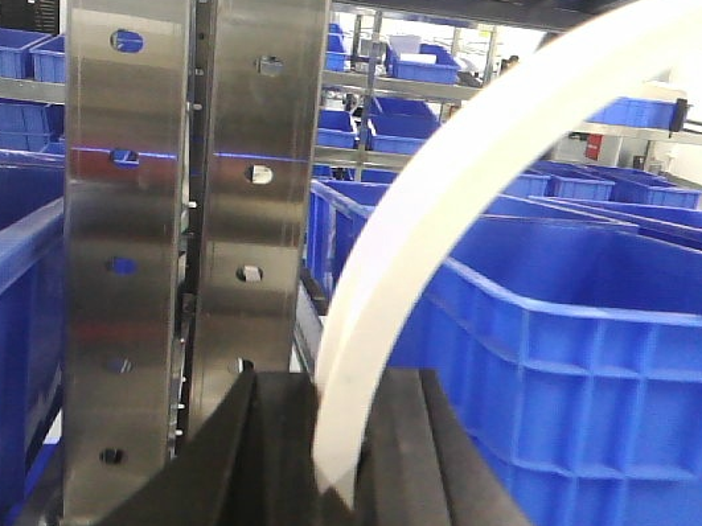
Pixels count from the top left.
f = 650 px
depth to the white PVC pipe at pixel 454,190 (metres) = 0.09
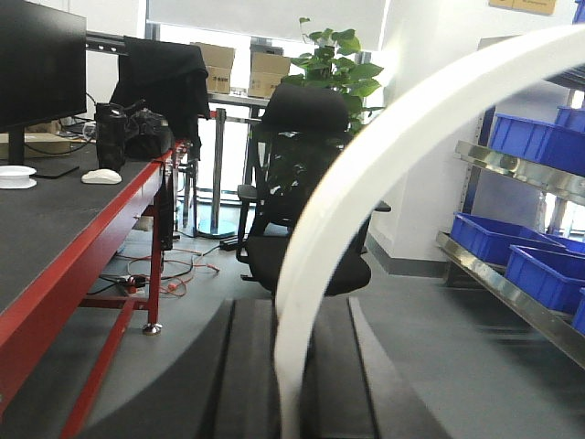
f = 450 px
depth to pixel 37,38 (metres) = 1.22
